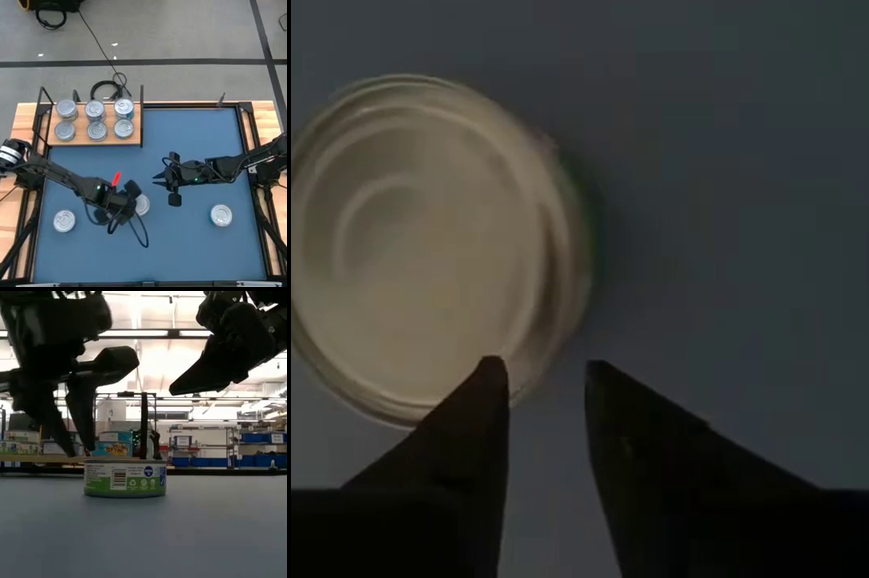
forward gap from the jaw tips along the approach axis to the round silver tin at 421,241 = 1.3 inches
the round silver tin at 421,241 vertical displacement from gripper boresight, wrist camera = 0.9 inches up
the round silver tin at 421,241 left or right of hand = left
